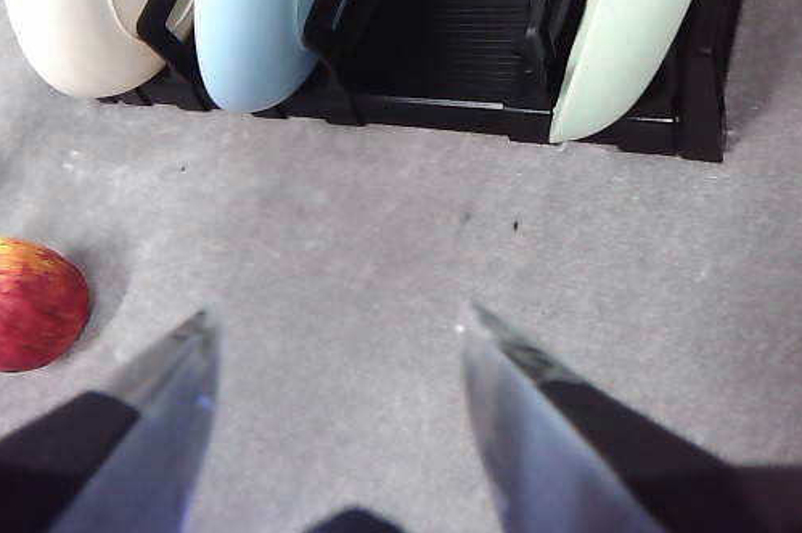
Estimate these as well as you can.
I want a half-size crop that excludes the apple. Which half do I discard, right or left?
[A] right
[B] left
[B]
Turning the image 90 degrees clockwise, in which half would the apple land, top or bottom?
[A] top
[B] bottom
[A]
